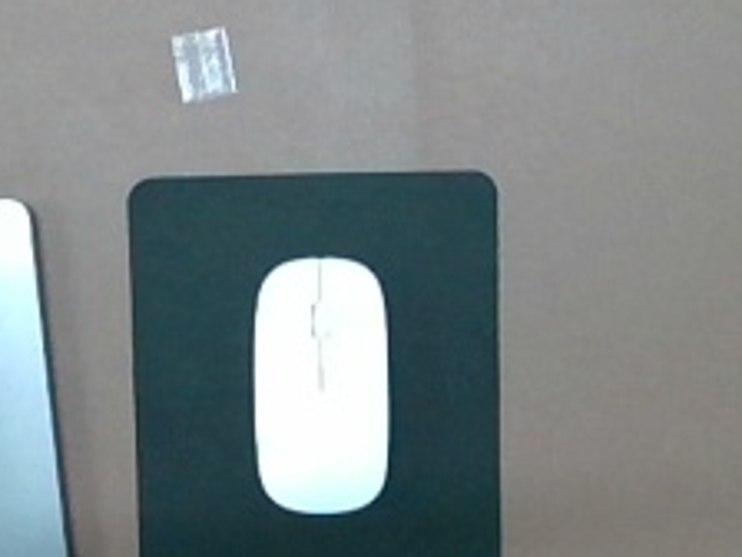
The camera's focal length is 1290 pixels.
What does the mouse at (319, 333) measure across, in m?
Something like 0.058 metres.
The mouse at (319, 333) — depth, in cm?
The depth is 56.5 centimetres.
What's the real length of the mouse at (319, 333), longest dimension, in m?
0.113 metres end to end.
